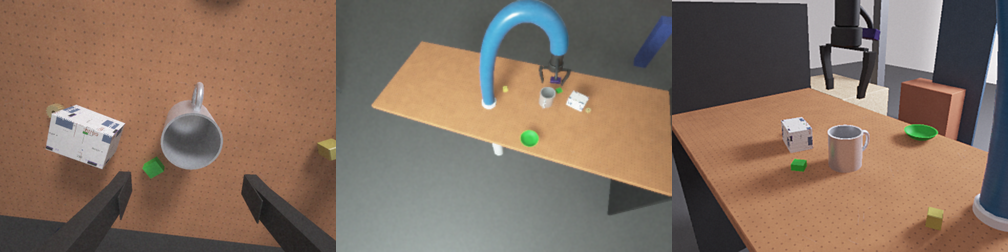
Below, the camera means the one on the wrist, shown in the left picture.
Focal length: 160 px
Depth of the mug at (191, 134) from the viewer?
About 0.309 metres from the camera.
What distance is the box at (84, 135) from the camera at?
Roughly 0.260 metres.
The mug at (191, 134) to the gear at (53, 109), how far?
It's about 0.253 metres.
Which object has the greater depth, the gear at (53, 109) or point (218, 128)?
the gear at (53, 109)
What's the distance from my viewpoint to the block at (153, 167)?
Around 0.324 metres.
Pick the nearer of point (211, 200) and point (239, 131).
Point (239, 131).
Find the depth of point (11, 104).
It's about 0.319 metres away.
